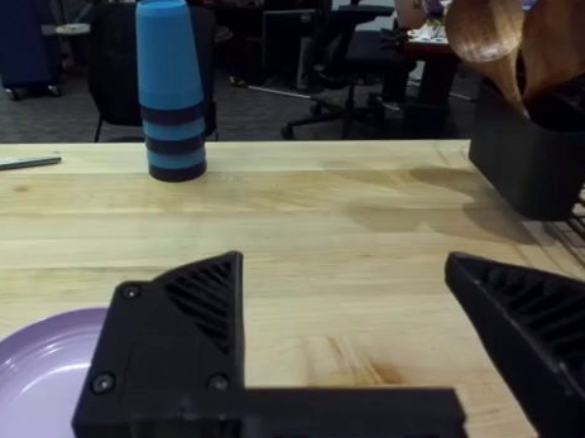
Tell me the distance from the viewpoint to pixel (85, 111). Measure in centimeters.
267.7 centimeters.
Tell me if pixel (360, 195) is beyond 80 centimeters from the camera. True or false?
False.
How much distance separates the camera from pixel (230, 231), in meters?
0.496 meters.
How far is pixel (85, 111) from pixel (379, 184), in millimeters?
2557 millimeters.
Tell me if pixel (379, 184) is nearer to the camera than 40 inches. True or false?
True.
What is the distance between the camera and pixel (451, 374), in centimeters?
36.8 centimeters.
